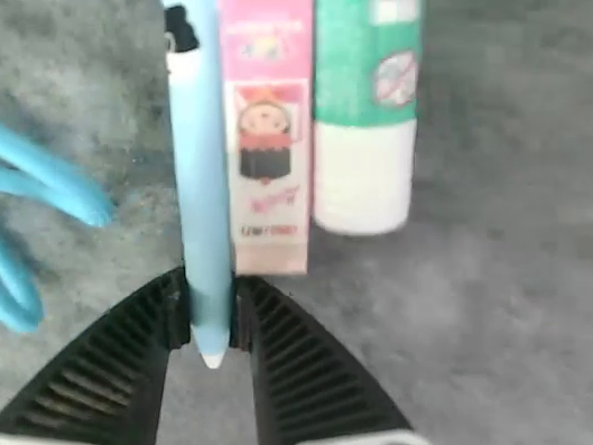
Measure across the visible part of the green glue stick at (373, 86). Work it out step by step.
Real size ≈ 2.0 cm
Endpoints: (315, 86), (417, 86)
Apparent size = 417 - 315 = 102 px
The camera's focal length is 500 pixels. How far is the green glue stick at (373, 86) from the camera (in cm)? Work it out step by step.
Depth = focal length · real size / apparent size = 500 · 2.0 / 102 = 9.8 cm
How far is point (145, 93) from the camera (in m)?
0.111
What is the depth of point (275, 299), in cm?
11.6
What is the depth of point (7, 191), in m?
0.116
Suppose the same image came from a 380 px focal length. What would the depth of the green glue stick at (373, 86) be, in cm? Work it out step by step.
Depth = focal length · real size / apparent size = 380 · 2.0 / 102 = 7.5 cm
